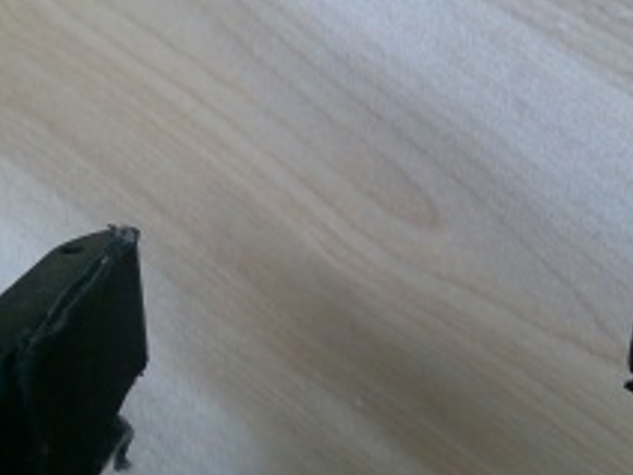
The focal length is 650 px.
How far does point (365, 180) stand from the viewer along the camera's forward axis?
0.464ft

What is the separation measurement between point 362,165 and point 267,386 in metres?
0.052

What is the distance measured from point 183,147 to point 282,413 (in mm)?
62

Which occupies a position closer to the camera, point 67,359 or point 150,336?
point 67,359

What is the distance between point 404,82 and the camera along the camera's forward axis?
0.471ft

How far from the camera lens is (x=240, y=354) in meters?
0.139

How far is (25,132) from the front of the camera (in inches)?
5.76

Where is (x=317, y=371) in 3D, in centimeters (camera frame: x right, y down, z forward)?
(0.0, 2.8, 13.8)

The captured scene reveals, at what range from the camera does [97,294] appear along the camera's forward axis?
83 millimetres

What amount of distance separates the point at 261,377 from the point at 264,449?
15 millimetres

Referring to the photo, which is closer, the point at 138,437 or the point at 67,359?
the point at 67,359

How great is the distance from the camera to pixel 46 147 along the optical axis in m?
0.146

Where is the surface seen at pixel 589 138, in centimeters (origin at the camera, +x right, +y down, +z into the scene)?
(6.0, -2.2, 14.0)

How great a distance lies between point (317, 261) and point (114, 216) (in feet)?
0.150

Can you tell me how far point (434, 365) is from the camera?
0.448 ft

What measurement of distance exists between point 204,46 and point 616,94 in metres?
0.092

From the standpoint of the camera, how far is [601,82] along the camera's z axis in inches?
5.57

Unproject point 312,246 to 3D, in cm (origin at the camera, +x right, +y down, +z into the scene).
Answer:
(-0.1, 0.2, 14.1)

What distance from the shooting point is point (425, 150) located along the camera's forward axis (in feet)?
0.465

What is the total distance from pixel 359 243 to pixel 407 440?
0.043 m

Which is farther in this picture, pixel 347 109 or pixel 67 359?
pixel 347 109
